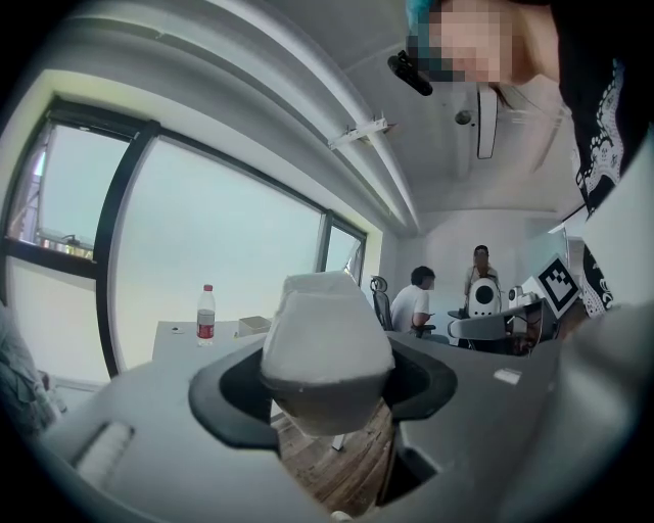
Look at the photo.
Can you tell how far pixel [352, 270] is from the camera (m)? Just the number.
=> 2.35
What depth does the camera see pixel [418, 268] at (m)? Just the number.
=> 1.55
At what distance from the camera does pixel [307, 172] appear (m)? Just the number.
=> 1.04
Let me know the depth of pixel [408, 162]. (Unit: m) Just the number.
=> 2.38
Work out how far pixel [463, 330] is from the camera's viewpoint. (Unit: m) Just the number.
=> 0.16
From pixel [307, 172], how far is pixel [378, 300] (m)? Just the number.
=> 1.24
